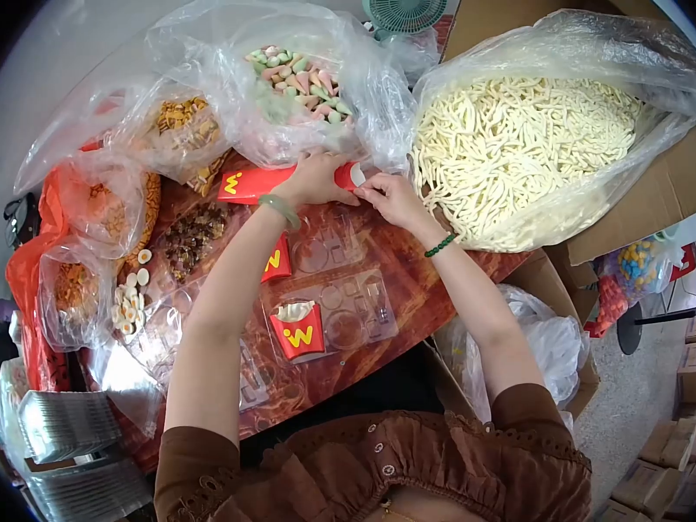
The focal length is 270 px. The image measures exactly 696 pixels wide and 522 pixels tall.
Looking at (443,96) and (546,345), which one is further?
(546,345)

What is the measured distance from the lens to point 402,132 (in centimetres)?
38.7

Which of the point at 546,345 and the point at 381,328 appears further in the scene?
the point at 546,345

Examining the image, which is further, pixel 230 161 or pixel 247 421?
pixel 230 161

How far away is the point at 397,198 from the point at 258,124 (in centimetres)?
26.0

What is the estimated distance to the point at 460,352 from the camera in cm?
68.8

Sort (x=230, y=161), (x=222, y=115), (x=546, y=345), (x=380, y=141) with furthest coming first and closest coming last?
(x=546, y=345), (x=230, y=161), (x=380, y=141), (x=222, y=115)

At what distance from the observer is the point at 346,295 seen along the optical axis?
0.419 meters

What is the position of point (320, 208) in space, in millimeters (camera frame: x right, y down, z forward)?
(-47, -91, 457)

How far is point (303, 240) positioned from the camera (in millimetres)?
446

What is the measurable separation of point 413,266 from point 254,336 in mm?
297

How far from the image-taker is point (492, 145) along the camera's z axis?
409 millimetres

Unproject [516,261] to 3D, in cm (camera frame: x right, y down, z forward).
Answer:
(33.2, -0.1, 45.2)

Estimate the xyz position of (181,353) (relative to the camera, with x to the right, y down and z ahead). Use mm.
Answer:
(-170, 92, 221)

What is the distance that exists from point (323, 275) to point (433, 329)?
0.204m

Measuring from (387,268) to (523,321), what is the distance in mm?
617

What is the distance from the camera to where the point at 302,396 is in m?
0.395

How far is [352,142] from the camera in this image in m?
0.481

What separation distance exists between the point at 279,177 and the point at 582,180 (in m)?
0.523

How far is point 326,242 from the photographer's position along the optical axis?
44.1 cm

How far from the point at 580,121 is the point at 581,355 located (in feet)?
2.438

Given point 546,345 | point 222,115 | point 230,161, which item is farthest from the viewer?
point 546,345

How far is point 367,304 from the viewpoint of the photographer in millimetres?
419
